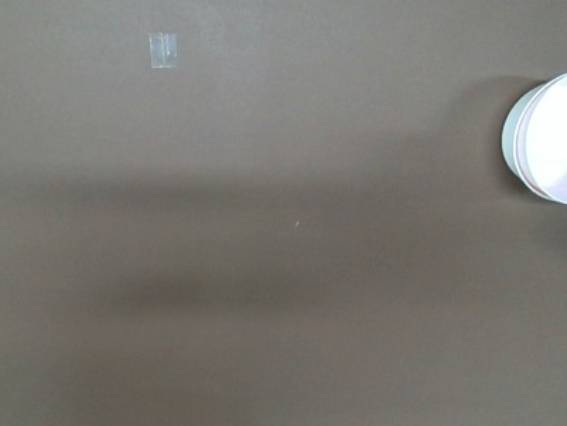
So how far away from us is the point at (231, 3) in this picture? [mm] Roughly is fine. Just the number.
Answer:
506
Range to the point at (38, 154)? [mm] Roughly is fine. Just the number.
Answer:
508
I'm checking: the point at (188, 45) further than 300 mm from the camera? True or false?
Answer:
True.
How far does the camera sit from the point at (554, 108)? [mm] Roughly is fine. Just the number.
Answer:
558
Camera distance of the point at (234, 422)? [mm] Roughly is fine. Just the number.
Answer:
601
